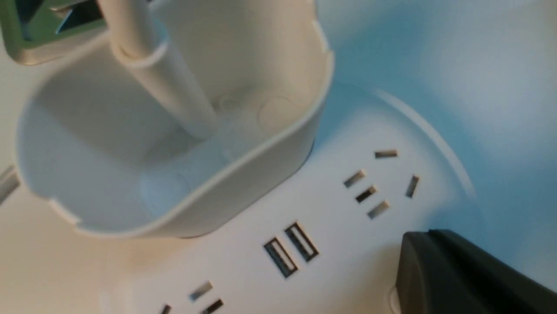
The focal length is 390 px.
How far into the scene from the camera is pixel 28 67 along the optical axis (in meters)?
0.164

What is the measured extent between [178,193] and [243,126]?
0.098 ft

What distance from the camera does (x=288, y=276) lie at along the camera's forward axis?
117 mm

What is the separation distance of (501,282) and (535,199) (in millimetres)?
80

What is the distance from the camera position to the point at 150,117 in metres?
0.116

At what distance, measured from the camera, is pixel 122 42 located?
0.259 feet

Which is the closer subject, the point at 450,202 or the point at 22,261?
the point at 450,202

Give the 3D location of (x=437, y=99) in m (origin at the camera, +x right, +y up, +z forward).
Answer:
(0.062, 0.025, 0.156)

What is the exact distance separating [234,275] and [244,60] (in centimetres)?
6.5

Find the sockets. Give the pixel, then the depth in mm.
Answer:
(378, 187), 120 mm

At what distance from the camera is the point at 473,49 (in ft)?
0.525

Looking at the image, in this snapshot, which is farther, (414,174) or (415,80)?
(415,80)

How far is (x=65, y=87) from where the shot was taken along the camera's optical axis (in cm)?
8.9

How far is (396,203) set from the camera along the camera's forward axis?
0.391 ft

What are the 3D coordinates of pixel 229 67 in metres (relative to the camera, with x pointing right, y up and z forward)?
(-0.015, 0.029, 0.121)

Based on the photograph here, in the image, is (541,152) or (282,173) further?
(541,152)

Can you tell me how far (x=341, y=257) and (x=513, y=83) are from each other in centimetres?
10.3

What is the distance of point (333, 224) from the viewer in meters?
0.119
